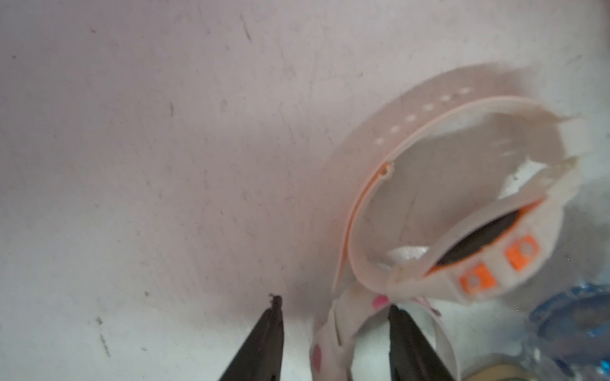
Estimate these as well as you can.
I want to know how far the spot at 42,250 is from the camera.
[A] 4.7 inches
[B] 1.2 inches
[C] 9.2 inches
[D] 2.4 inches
A
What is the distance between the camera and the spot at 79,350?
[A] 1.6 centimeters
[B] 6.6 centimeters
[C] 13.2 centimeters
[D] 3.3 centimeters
C
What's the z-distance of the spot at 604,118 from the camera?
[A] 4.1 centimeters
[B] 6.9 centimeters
B
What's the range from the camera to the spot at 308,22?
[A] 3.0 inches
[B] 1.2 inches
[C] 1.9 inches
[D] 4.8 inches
A
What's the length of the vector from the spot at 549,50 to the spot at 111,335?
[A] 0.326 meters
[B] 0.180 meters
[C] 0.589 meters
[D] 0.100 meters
B
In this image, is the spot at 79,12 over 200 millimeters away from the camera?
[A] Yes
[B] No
B
